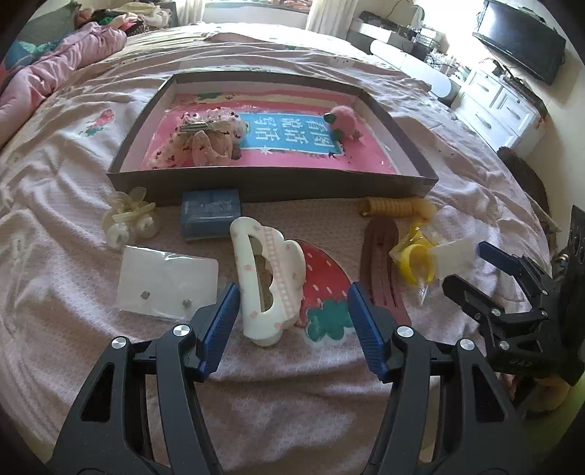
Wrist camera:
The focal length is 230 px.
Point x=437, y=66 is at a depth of 1188 mm.
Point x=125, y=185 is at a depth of 129 mm.
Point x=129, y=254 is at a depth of 112 mm.
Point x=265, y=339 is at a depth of 100 mm.
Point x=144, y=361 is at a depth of 58 mm.
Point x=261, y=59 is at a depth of 383 mm.
